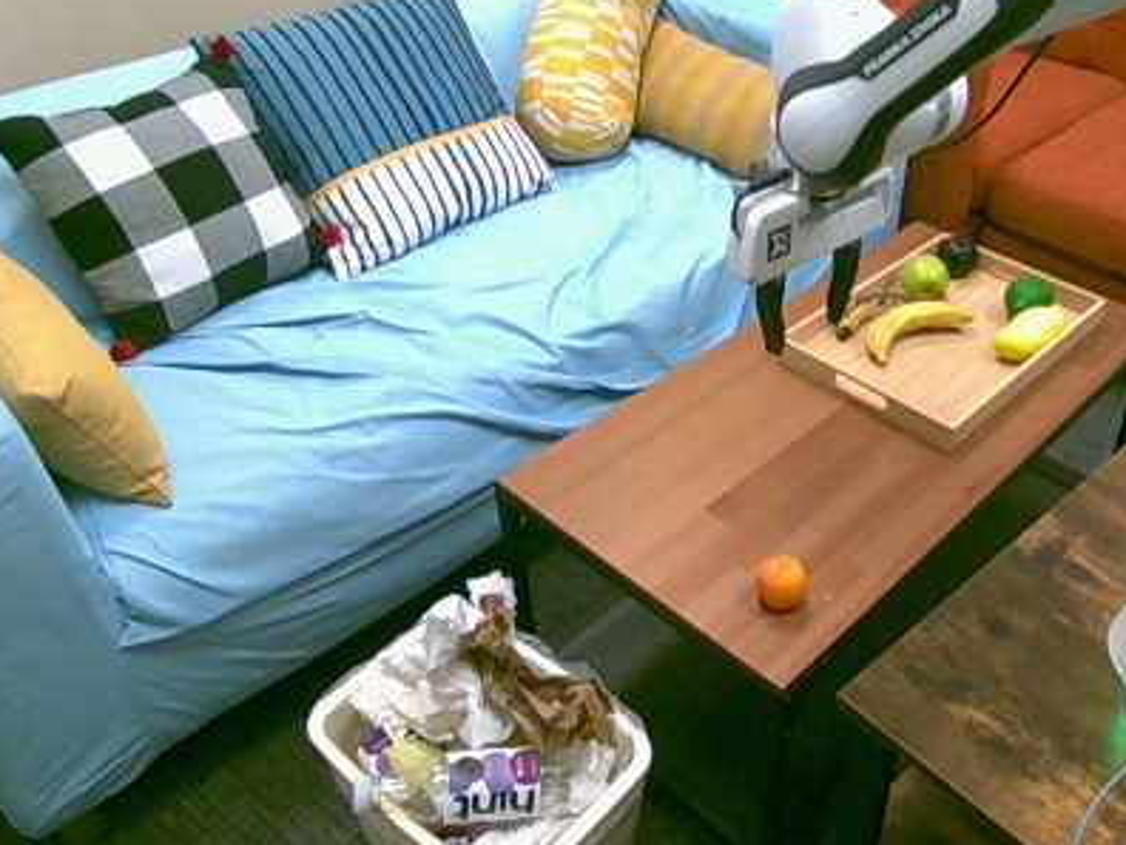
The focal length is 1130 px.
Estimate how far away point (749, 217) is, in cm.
100.7
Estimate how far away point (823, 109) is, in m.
0.86
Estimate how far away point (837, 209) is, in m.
1.08
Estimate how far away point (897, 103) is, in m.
0.83
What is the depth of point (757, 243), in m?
1.01
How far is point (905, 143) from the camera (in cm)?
90.5
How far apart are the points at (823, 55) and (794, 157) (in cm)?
11.8
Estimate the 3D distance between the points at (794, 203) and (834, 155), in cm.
15.8
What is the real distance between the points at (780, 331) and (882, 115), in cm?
30.9
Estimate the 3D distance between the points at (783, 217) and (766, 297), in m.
0.09
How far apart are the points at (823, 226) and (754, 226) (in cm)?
9.3
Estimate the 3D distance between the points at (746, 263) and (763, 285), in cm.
6.1
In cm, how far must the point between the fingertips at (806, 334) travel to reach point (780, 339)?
5.3
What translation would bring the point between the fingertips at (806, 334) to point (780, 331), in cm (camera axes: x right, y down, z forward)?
-2.9, -0.2, -5.1
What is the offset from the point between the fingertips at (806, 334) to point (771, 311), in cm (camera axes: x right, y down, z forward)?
-3.7, -2.1, -6.0
